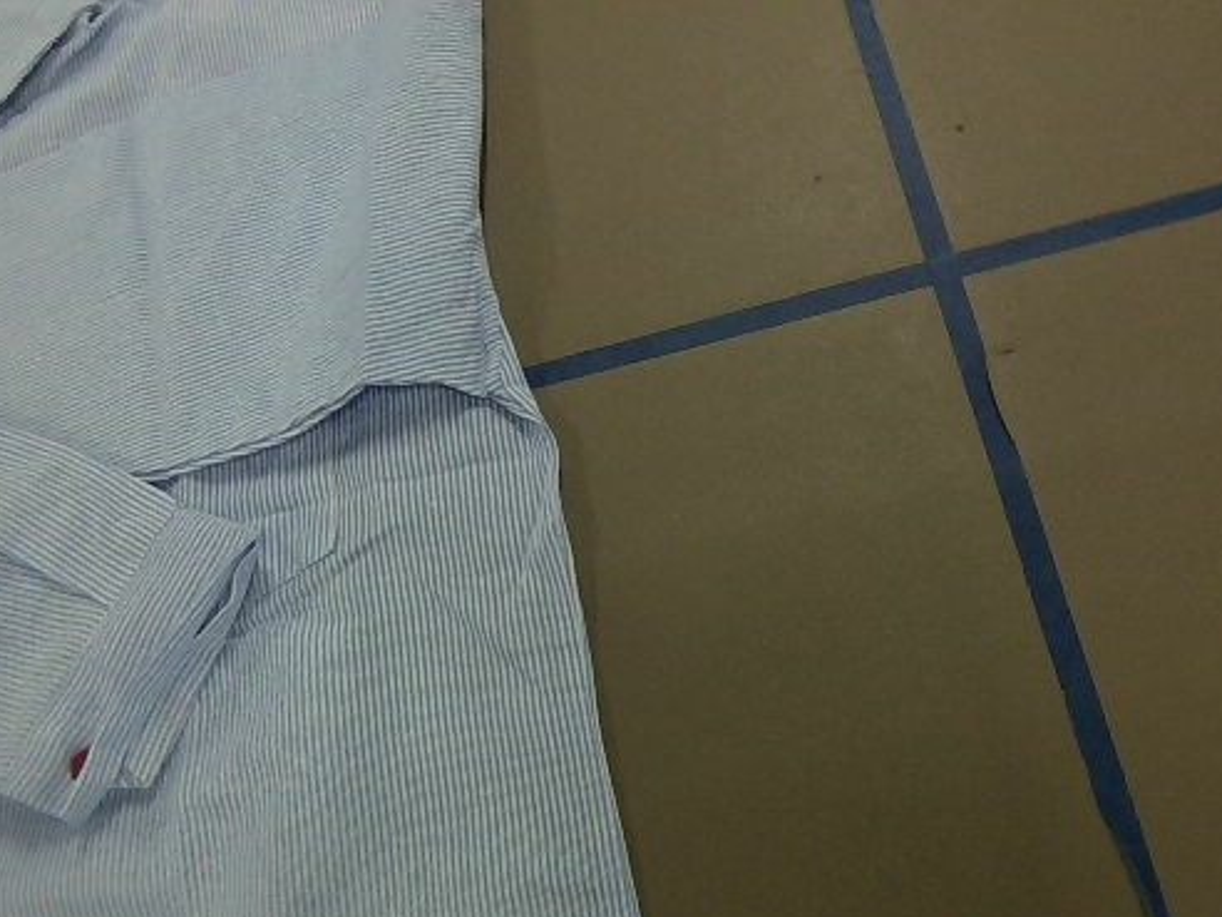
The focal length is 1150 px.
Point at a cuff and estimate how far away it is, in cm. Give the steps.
Location: (199, 617)
Opposite edges: (56, 817), (234, 524)
Apparent size = √((234 - 56)² + (817 - 524)²) = 343 px
Real size ≈ 11.4 cm
Depth = focal length × real size / apparent size = 1150 × 11.4 / 343 = 38.2 cm
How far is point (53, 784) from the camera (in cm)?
38.5
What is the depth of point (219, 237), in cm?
47.3
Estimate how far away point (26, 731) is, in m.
0.390
